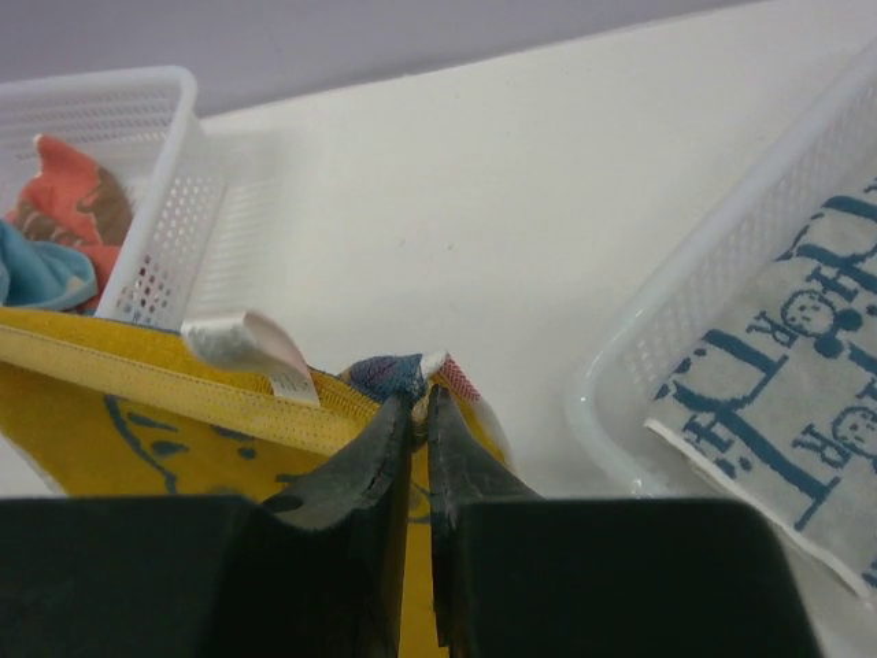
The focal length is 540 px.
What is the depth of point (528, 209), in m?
0.426
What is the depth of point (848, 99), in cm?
28.0
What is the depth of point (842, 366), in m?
0.281
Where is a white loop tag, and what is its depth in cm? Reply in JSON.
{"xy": [254, 343], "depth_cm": 14.2}
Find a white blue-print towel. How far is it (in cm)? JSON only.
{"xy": [809, 398], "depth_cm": 28.0}
